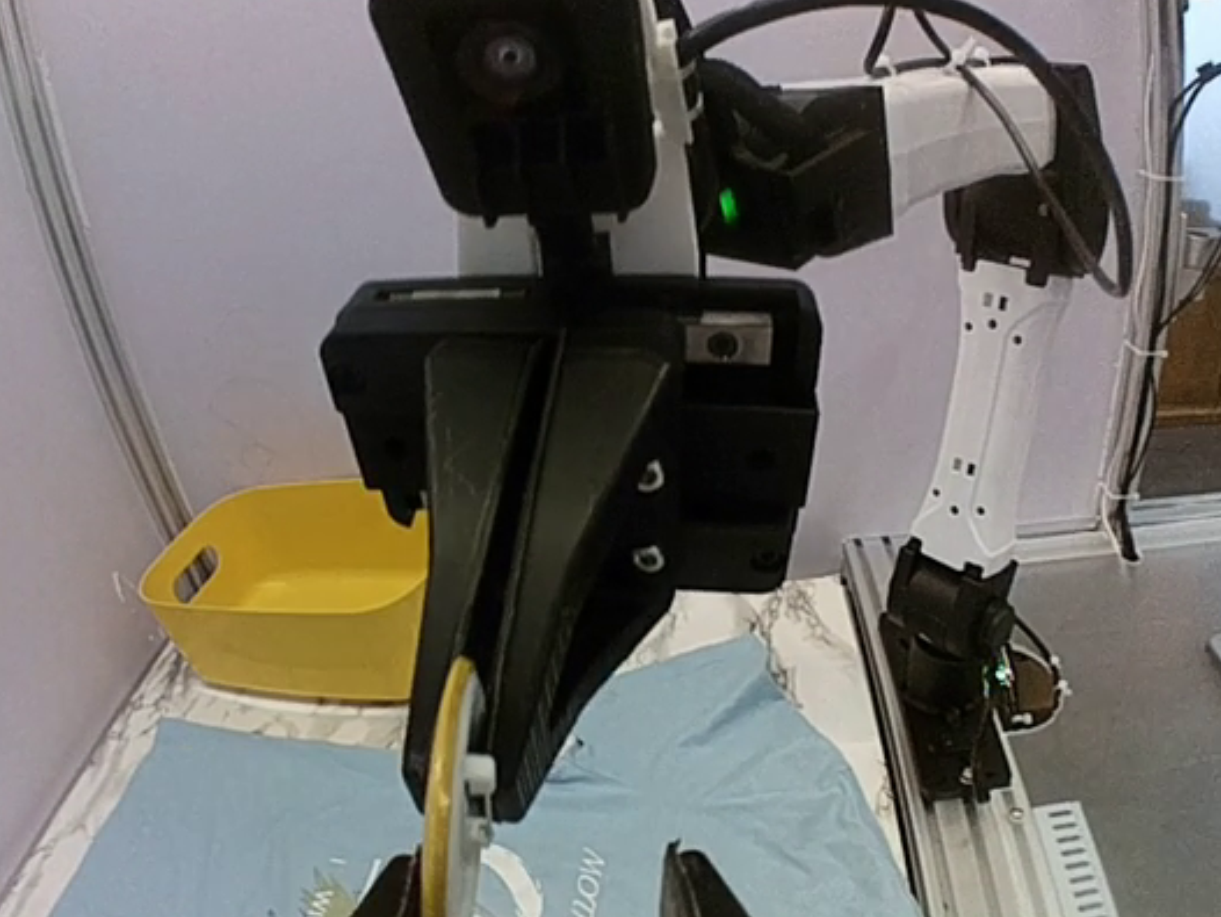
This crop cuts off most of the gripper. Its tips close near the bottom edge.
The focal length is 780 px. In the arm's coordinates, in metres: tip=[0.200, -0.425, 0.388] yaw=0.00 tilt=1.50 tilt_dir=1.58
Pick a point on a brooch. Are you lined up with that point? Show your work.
Brooch: pixel (453, 822)
Going straight down, the gripper lands: below the picture
Gap right in the picture ≈ -0.010 m
Gap up in the picture ≈ 0.004 m
Picture right, in the arm's axes = (cos(yaw), sin(yaw)) = (cos(0.00), sin(0.00)) = (1.000, 0.000)
Picture up, in the arm's axes = (-sin(yaw), cos(yaw)) = (0.000, 1.000)
Move = gap right × picture right + gap up × picture up = -0.010 × (1.000, 0.000) + 0.004 × (0.000, 1.000) = (-0.010, 0.004) m
Goal = tip + move = (0.200, -0.425) + (-0.010, 0.004) = (0.190, -0.421) m
Length of the move = √((-0.010)² + 0.004²) = 0.011 m
Lined up (within 0.02 m)? 0.011 < 0.02, so yes
